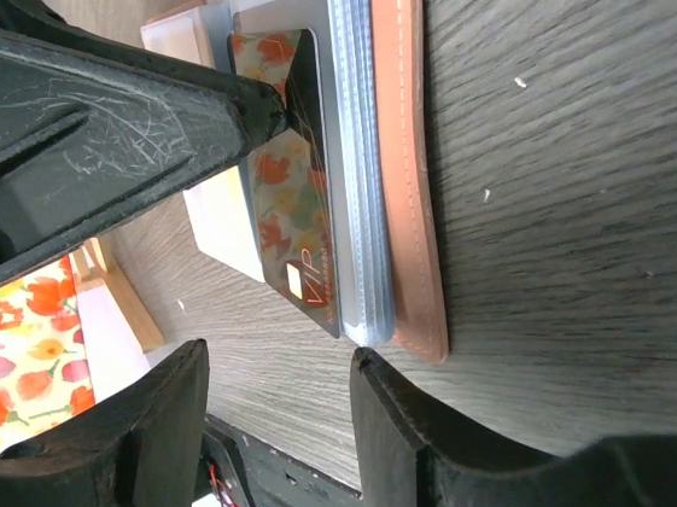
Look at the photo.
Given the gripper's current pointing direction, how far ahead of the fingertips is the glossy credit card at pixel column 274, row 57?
5.7 centimeters.
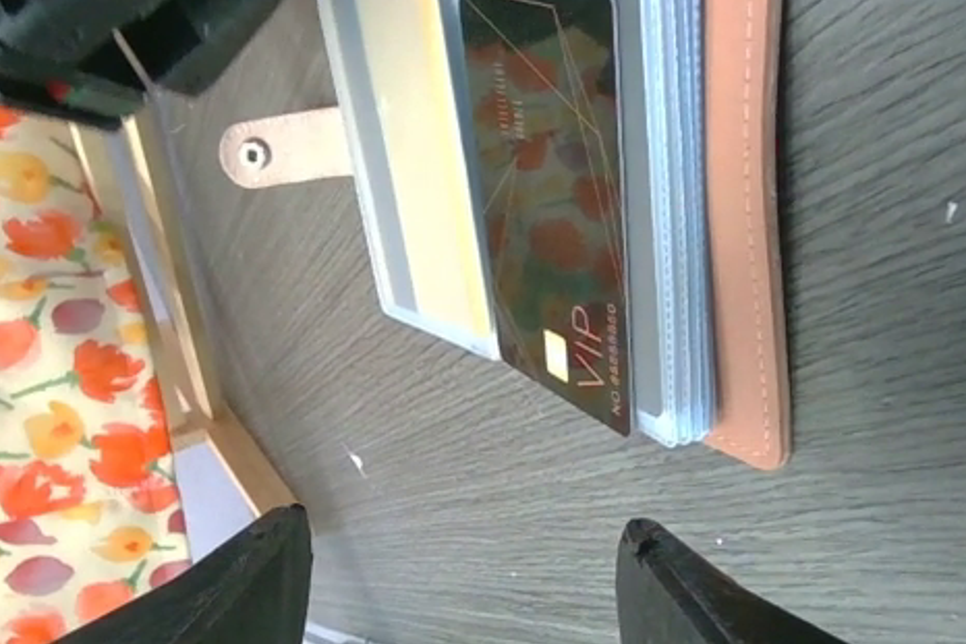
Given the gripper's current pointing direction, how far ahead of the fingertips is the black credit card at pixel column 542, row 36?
8.1 centimeters.
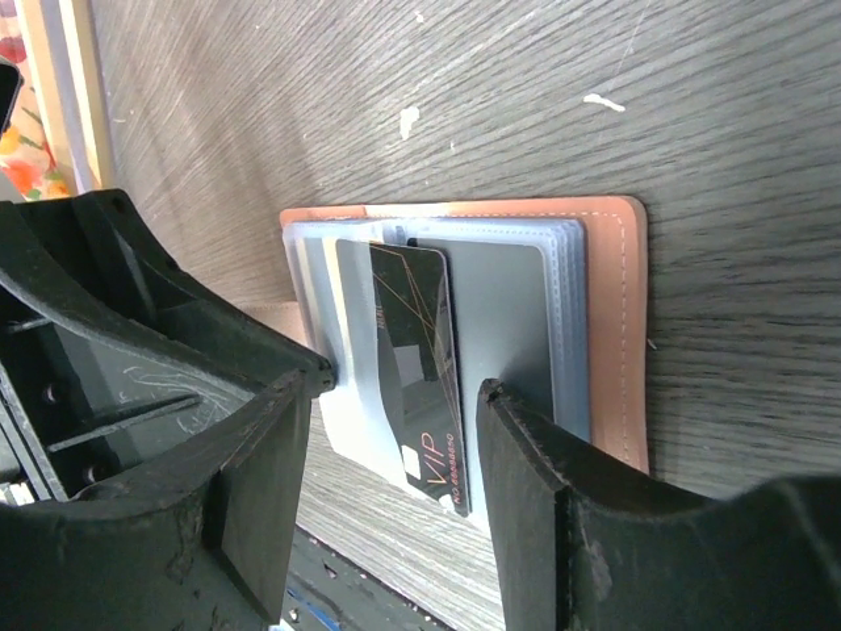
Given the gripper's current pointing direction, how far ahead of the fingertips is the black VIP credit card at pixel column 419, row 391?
1.4 centimeters.
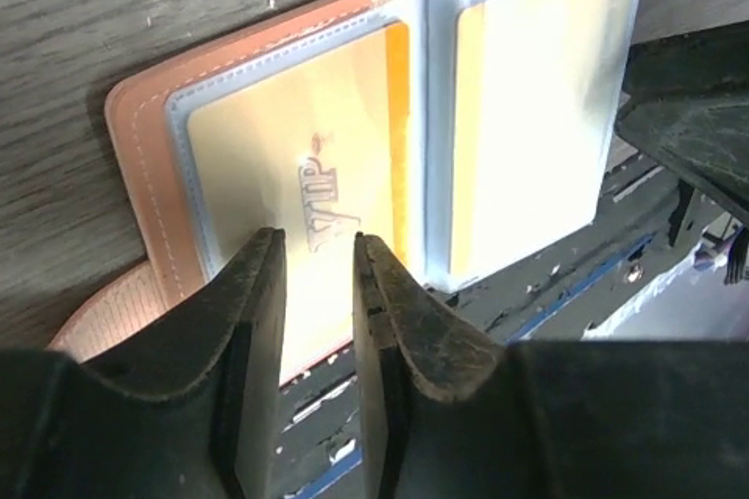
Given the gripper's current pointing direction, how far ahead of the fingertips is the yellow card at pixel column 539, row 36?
4.7 centimeters.
